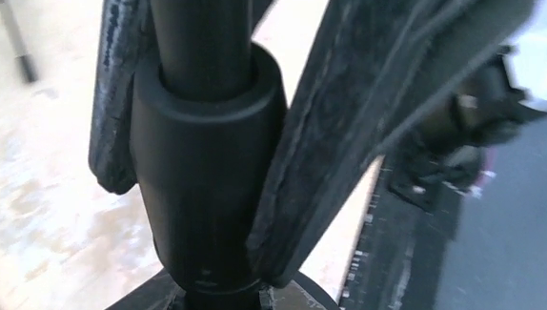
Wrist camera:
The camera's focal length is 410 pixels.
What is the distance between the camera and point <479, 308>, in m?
0.485

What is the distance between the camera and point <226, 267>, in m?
0.080

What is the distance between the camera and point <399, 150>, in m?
0.507

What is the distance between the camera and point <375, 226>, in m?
0.458

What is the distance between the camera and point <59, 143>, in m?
0.340

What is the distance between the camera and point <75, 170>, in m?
0.339

